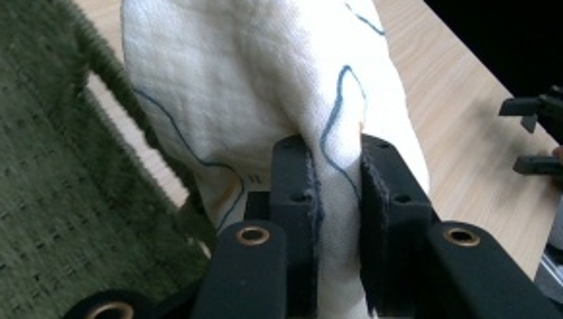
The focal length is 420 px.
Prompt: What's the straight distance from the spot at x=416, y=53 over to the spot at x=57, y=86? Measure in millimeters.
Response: The distance is about 410 millimeters.

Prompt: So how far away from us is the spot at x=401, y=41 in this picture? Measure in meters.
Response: Maybe 0.506 meters.

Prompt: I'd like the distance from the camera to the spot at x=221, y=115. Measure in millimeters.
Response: Maybe 117 millimeters.

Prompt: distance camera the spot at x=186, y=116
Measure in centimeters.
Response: Its depth is about 11.9 centimeters.

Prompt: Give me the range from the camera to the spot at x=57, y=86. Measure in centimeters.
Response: Around 23.8 centimeters.

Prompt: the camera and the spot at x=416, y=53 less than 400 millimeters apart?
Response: No.

